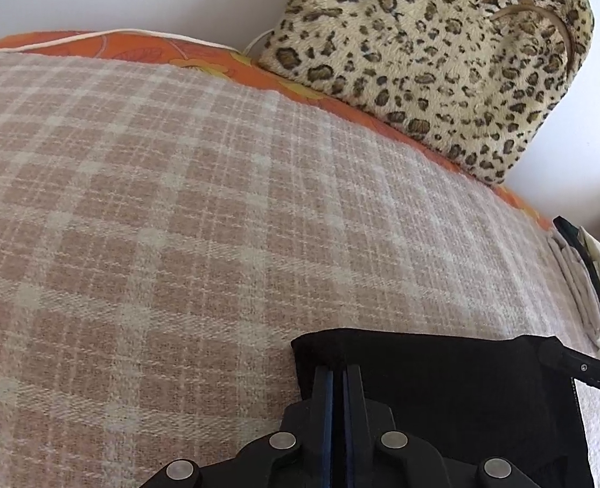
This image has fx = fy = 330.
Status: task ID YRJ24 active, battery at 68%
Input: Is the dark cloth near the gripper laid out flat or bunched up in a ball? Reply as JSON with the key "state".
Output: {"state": "laid out flat"}
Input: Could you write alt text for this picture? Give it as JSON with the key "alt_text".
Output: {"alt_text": "A robot gripper at the edge of a black cloth on a checked blanket, with a leopard-print item behind"}
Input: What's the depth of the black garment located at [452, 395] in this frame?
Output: 13.8 centimetres
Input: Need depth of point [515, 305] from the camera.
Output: 24.0 centimetres
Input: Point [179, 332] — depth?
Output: 12.1 centimetres
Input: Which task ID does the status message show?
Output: The task ID is YRJ24.
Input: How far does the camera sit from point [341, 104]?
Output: 33.2 centimetres
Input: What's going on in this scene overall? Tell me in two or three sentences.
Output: A gripper with dark fingers reaches toward a piece of black fabric lying on a pinkish-beige and cream checked cover. Behind it are a spotted leopard-print item and a strip of orange patterned fabric against a pale wall. More folded fabric sits at the right edge.
